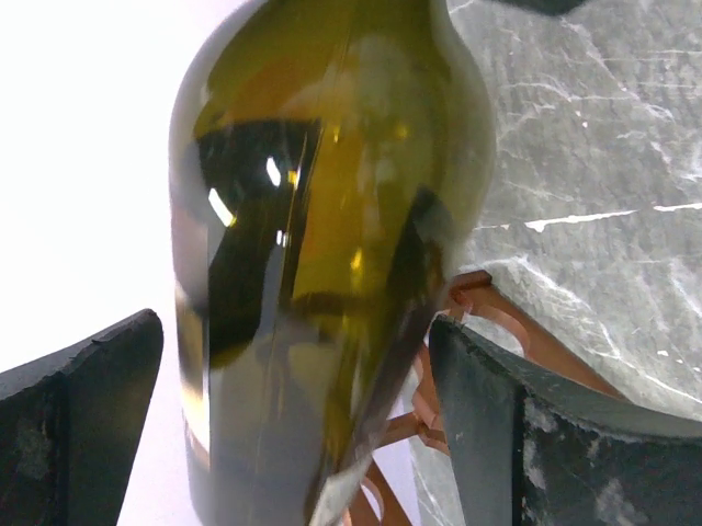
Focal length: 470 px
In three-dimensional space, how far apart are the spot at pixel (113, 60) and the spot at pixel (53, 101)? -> roughly 8.5 cm
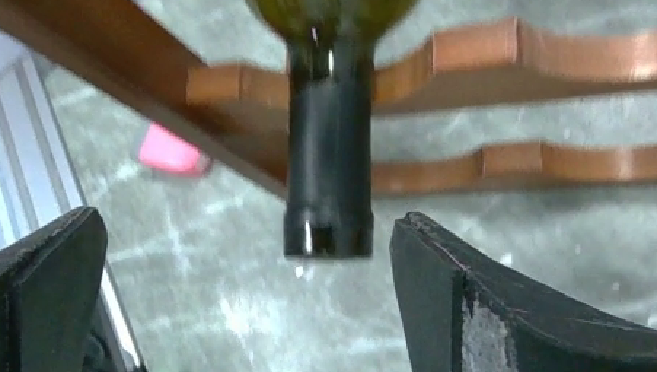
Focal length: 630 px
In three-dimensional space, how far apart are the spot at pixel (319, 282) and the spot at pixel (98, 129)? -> roughly 21.1 cm
